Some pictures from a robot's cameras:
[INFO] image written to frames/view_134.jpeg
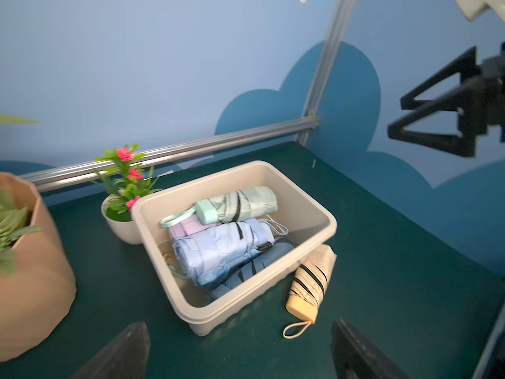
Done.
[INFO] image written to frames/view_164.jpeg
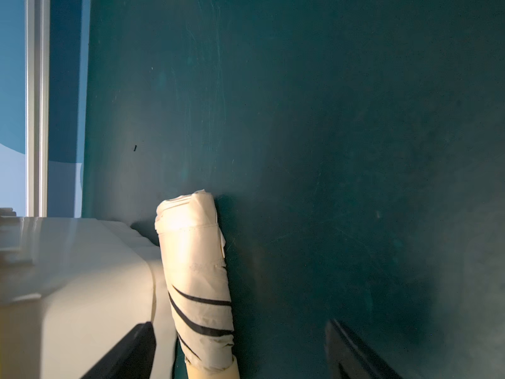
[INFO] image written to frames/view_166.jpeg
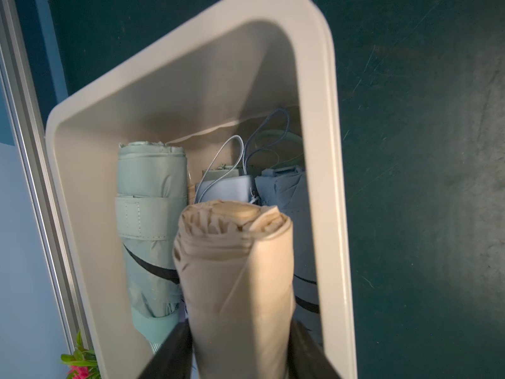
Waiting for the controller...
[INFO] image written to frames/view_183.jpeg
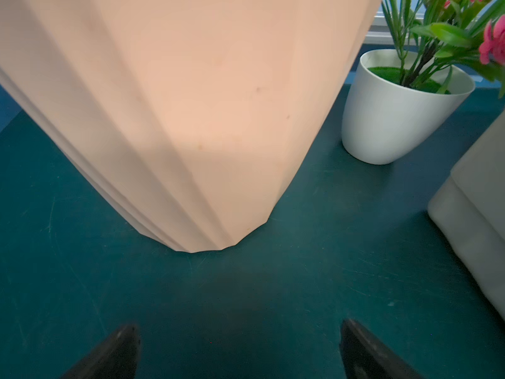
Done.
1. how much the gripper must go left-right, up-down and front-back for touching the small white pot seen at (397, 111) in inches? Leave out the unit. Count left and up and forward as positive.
-5.5, 2.8, 5.4
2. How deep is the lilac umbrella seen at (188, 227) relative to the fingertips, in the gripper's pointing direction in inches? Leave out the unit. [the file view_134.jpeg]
9.2
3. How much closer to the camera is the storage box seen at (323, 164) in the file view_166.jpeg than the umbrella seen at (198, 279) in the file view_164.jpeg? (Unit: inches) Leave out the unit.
2.8
